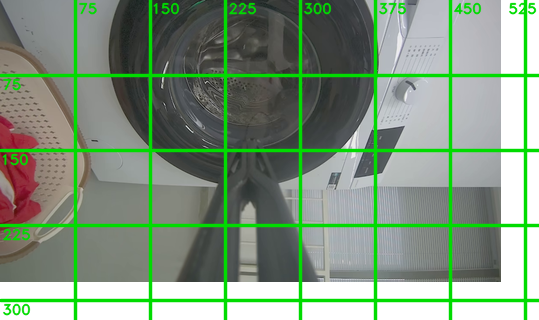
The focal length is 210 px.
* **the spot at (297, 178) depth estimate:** 0.572 m
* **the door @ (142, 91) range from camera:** 0.415 m
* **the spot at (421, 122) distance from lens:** 0.499 m
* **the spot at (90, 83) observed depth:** 0.447 m
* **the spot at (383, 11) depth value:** 0.333 m
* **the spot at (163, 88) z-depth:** 0.436 m
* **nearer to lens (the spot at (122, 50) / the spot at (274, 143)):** the spot at (122, 50)
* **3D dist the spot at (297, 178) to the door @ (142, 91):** 0.426 m
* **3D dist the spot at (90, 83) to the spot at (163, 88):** 0.169 m
